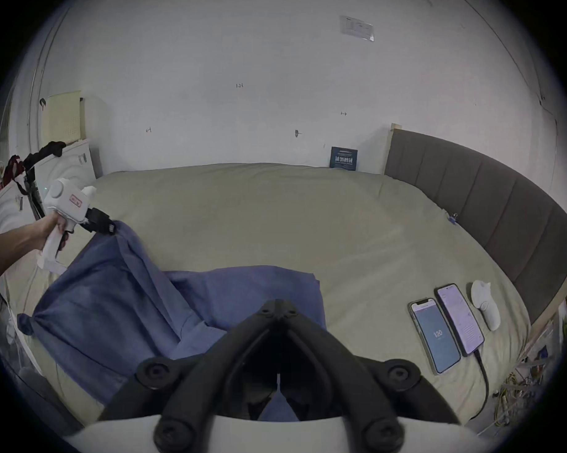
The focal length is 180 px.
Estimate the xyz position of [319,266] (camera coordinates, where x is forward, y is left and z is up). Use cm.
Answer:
(31.3, -6.5, -7.3)

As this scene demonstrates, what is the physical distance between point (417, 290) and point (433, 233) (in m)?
0.247

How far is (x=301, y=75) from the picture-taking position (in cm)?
73.2

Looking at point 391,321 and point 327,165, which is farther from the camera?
point 327,165

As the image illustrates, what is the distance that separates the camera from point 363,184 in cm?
70.8

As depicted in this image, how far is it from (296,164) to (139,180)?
0.902 metres

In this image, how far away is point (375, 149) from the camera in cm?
97.2

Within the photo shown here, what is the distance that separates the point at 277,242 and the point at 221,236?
122mm

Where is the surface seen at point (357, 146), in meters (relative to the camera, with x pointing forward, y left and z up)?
(0.966, -0.463, 0.498)

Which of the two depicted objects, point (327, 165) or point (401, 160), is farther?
point (327, 165)

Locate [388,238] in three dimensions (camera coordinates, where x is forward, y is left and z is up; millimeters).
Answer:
(384, -258, -30)

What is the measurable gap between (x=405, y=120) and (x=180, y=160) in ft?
4.953

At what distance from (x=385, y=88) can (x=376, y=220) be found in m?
0.969

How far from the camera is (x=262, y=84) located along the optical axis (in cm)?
75.7

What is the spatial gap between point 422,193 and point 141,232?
40.09 inches

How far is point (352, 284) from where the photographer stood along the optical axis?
0.914ft

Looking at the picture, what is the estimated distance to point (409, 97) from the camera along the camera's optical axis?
0.751m

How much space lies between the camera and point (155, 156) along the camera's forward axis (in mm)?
916

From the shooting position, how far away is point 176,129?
0.844 m

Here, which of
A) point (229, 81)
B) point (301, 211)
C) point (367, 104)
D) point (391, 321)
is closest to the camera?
point (391, 321)

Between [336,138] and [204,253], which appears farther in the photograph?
[336,138]

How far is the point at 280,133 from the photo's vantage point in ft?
3.009

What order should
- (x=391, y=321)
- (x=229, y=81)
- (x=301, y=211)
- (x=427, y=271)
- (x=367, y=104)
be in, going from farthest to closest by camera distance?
(x=367, y=104)
(x=229, y=81)
(x=301, y=211)
(x=427, y=271)
(x=391, y=321)
